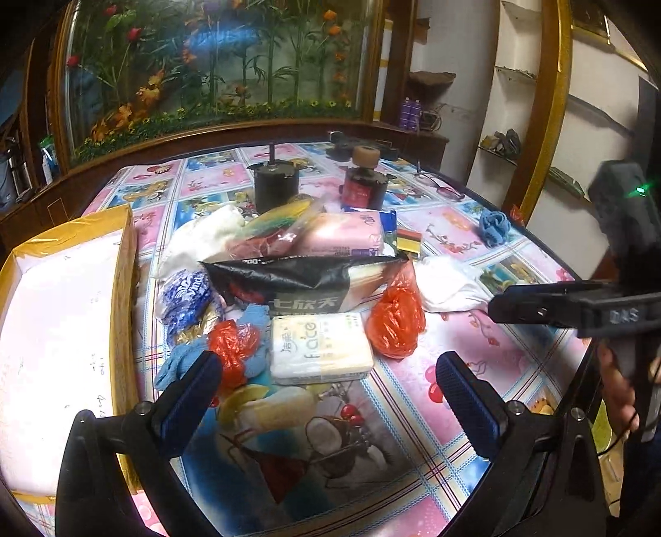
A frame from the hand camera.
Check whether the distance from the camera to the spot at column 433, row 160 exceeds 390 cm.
no

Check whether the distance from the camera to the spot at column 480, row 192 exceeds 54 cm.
yes

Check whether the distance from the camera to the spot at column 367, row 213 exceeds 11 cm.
yes

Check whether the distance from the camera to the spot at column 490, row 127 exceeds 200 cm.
no

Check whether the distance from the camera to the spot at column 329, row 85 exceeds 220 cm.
no

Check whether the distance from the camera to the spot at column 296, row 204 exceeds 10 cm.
yes

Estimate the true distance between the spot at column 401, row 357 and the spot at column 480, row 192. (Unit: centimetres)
around 151.2 cm

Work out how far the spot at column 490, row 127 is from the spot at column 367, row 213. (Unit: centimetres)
around 142.5 cm

